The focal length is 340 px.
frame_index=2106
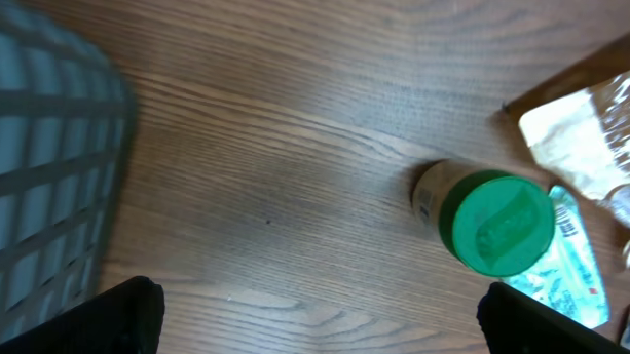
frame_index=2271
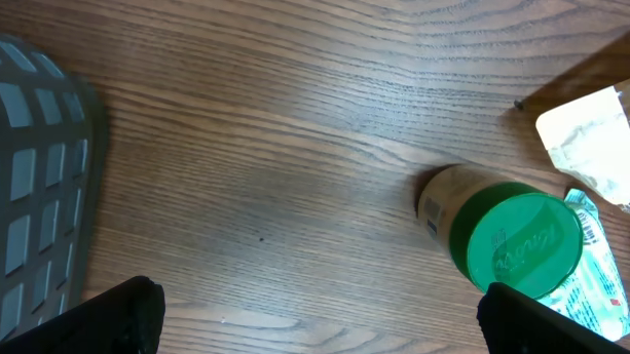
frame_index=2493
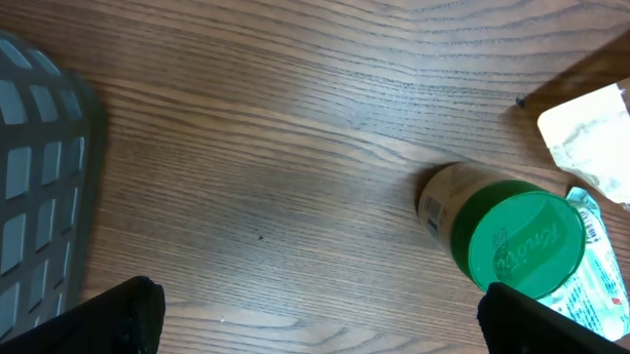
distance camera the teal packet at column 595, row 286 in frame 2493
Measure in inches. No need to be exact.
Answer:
~10 inches
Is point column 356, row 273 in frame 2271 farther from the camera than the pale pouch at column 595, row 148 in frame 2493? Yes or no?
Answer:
yes
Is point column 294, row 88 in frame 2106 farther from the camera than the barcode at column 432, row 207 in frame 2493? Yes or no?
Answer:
yes
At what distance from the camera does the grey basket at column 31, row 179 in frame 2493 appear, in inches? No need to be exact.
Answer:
~6 inches
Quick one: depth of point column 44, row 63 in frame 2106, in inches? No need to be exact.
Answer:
~6 inches
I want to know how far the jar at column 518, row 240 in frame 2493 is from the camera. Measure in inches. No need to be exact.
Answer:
~7 inches
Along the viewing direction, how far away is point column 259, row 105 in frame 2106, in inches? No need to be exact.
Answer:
~11 inches
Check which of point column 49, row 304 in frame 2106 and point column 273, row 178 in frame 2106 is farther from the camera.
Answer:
point column 273, row 178 in frame 2106
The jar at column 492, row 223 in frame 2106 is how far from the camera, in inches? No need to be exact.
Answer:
~8 inches
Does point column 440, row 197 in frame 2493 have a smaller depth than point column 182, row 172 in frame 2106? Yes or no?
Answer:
yes
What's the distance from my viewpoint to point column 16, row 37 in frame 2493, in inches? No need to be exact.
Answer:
~8 inches
